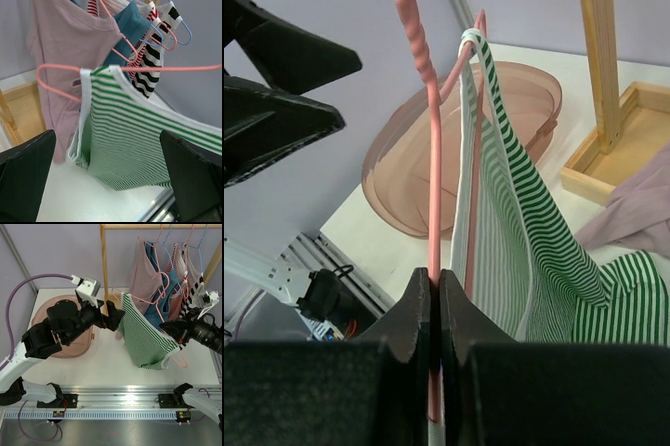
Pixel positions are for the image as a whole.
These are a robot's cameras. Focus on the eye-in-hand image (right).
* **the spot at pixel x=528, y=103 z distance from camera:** 78 centimeters
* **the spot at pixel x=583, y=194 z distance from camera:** 65 centimeters
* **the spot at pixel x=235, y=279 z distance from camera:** 87 centimeters
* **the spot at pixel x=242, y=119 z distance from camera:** 20 centimeters
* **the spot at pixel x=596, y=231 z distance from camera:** 58 centimeters
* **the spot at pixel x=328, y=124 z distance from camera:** 21 centimeters
